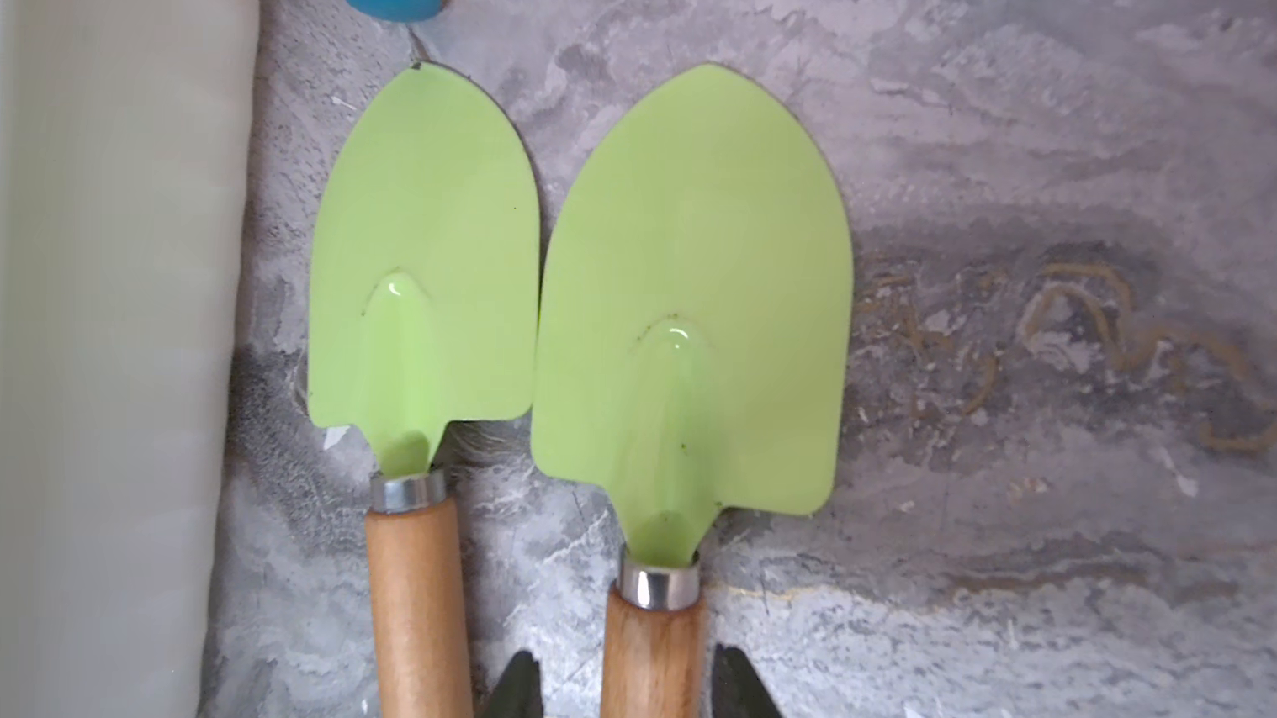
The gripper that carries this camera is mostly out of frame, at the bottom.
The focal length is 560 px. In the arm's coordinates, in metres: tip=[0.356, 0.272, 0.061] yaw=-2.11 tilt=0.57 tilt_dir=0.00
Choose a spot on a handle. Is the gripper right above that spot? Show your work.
Handle: at (415, 569)
Going straight down, the gripper lands at: (674, 621)
Gap right in the picture: about -0.066 m
Gap up in the picture: about 0.004 m
Picture right, in the arm's axes = (cos(yaw), sin(yaw)) = (cos(-2.11), sin(-2.11)) = (-0.513, -0.858)
Picture up, in the arm's axes = (-sin(yaw), cos(yaw)) = (0.858, -0.513)
Move = gap right * picture right + gap up * picture up = -0.066 * (-0.513, -0.858) + 0.004 * (0.858, -0.513) = (0.037, 0.055) m
Target = tip + move = (0.356, 0.272) + (0.037, 0.055) = (0.393, 0.327) m
Length of the move = sqrt(0.037^2 + 0.055^2) = 0.066 m
Lined up (within 0.02 m)? 0.066 >= 0.02, so no
